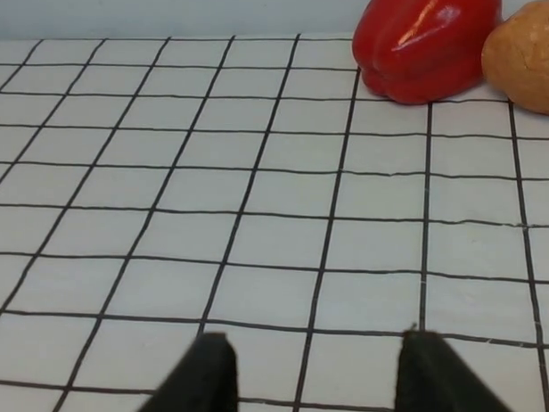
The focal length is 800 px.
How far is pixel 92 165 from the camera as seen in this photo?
1.502 ft

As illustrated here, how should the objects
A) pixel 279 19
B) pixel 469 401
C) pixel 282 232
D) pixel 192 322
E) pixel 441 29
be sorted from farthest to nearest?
pixel 279 19 > pixel 441 29 > pixel 282 232 > pixel 192 322 > pixel 469 401

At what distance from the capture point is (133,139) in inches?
18.69

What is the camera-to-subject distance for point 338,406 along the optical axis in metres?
0.31

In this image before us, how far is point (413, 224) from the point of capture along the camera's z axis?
39.2 centimetres

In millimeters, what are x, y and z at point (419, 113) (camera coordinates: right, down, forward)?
(86, -55, 472)

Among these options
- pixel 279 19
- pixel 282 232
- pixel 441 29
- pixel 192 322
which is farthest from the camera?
pixel 279 19

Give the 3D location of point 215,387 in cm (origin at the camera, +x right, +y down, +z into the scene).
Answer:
(-0.7, 2.2, 9.6)

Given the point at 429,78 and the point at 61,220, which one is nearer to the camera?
the point at 61,220

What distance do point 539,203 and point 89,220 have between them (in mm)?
228

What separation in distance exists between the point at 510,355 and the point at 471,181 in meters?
0.12

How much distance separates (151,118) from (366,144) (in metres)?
0.14

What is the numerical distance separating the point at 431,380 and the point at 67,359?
0.888 ft

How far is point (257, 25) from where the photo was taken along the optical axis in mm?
578

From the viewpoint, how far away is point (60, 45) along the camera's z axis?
58.2 centimetres

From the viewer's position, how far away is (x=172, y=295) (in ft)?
1.21

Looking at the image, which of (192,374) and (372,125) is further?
(372,125)

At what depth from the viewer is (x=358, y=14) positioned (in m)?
0.56

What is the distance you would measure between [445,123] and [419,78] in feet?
0.10

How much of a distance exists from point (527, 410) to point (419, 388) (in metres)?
0.22

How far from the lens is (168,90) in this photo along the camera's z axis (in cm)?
51.8

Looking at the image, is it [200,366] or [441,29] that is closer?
[200,366]

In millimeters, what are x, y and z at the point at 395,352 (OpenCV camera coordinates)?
(50, 60, 330)
